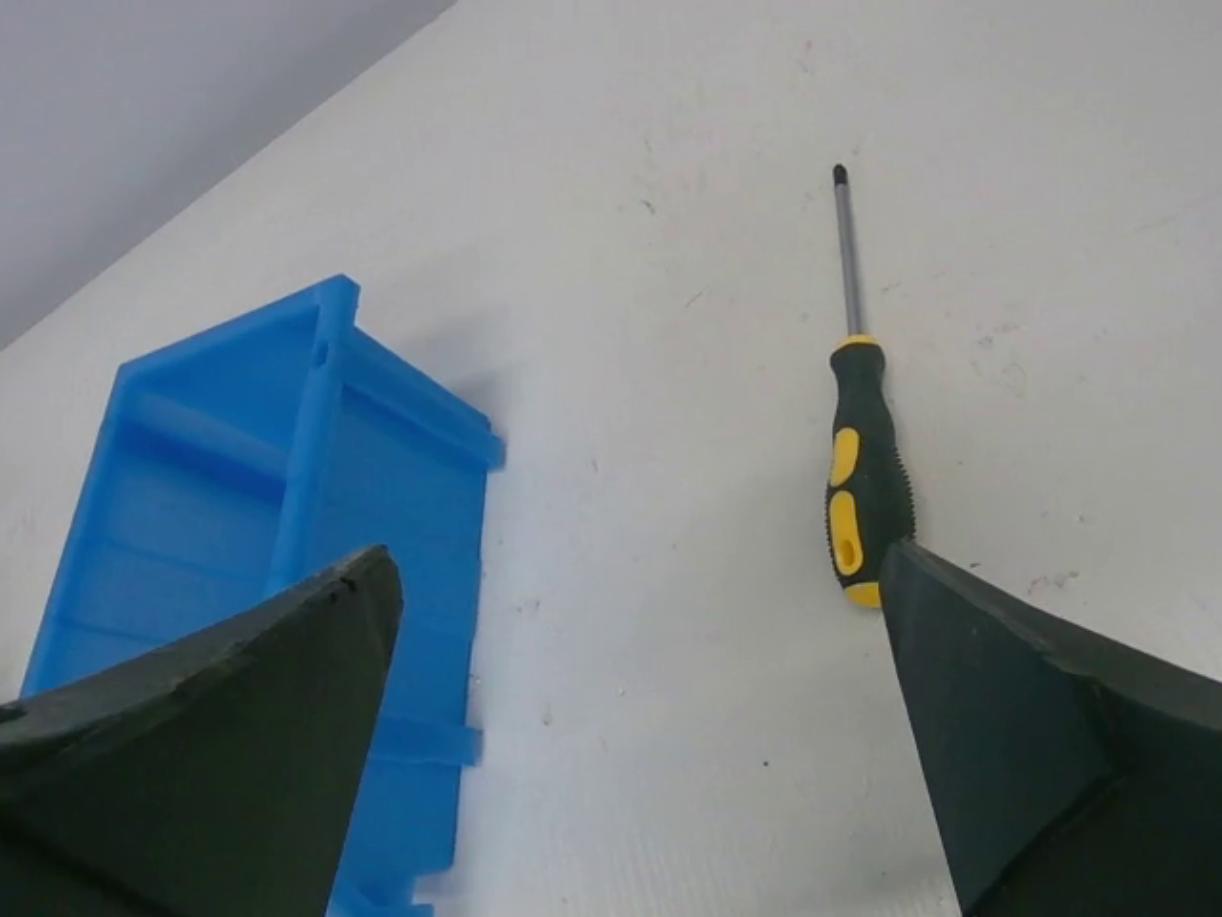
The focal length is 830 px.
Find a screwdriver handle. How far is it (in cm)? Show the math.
Position in the image: (871, 491)
Opposite edges: (831, 470), (904, 470)
Apparent size = 904 - 831 = 73 px
Physical size ≈ 2.5 cm
Depth = focal length · physical size / apparent size = 830 · 2.5 / 73 = 28.4 cm
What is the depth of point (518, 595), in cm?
36.7
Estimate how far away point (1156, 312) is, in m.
0.282
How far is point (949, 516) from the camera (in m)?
0.290
